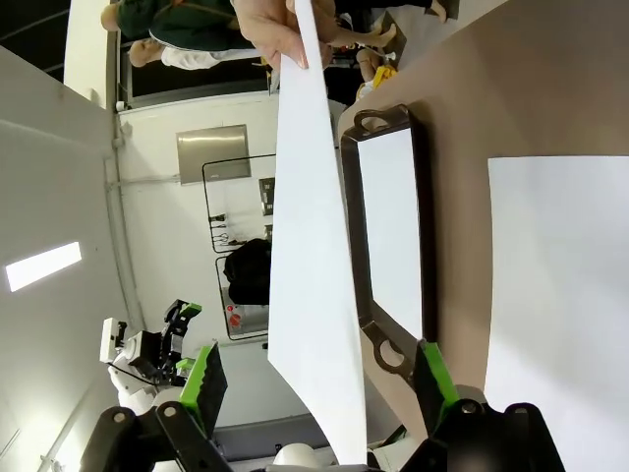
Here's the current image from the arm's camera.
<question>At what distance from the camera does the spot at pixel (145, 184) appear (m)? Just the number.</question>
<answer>3.83</answer>
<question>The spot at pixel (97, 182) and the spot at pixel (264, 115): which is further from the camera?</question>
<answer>spot at pixel (264, 115)</answer>
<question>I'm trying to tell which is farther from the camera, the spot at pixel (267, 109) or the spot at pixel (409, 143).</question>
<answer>spot at pixel (267, 109)</answer>
